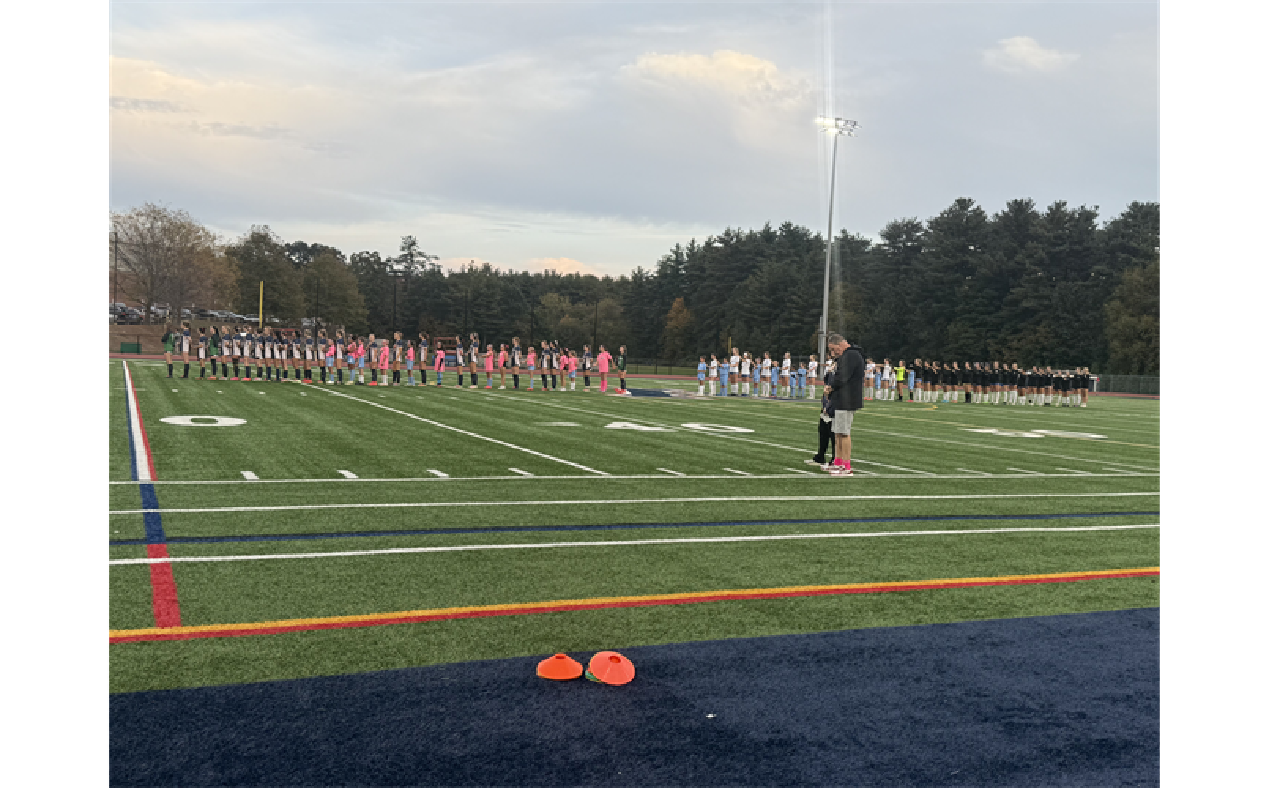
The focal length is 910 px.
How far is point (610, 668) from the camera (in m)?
4.051
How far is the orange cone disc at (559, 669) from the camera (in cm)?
407.8
